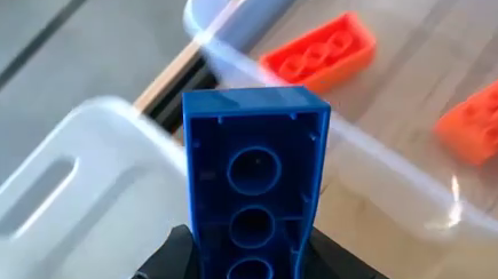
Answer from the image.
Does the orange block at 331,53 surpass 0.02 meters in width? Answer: Yes
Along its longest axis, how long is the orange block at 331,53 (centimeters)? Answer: 6.0 centimeters
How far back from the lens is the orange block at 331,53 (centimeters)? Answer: 22.9 centimeters
